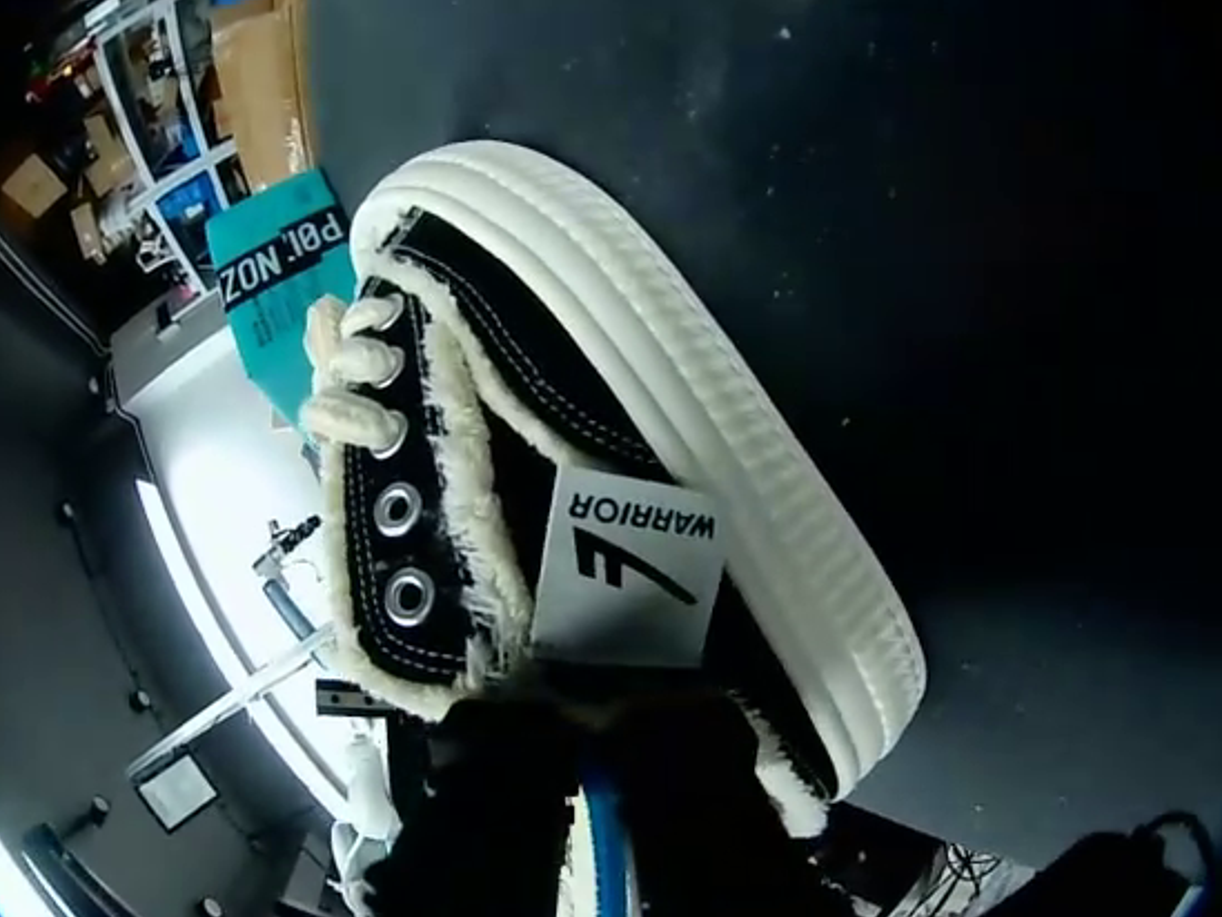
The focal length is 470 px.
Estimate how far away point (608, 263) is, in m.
0.099
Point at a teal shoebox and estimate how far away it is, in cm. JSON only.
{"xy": [281, 241], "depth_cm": 34.9}
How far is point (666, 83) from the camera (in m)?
0.072
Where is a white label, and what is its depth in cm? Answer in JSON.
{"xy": [633, 557], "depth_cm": 9.0}
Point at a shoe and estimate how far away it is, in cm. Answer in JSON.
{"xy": [524, 339], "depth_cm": 10.2}
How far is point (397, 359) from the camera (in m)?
0.106
